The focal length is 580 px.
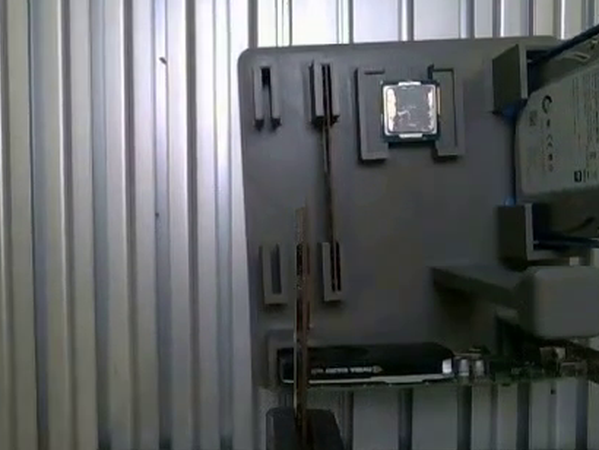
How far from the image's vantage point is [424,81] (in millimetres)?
359

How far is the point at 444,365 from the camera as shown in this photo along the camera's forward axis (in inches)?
11.85

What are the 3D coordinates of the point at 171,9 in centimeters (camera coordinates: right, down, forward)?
(-8.1, -13.6, 36.4)

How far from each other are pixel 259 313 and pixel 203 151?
0.356 feet

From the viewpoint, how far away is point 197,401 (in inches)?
14.35

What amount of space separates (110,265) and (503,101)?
0.26 meters

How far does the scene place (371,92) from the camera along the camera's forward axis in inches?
14.15

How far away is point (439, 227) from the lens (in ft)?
1.22

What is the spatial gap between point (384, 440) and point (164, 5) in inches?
12.32

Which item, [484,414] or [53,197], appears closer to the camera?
[53,197]

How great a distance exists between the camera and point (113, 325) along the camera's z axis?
35.9 centimetres

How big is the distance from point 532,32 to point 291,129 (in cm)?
16.6

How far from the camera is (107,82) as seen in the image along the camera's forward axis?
359 millimetres

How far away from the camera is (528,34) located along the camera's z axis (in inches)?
15.01

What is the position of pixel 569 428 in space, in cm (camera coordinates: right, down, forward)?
(17.8, 13.5, 38.7)

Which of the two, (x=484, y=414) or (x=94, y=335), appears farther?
(x=484, y=414)

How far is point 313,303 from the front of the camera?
356mm

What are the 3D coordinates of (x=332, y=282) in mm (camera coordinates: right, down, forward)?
(19, 35, 350)

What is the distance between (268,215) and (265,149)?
1.62 inches

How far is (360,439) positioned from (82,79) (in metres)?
0.29

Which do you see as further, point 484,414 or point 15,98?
point 484,414
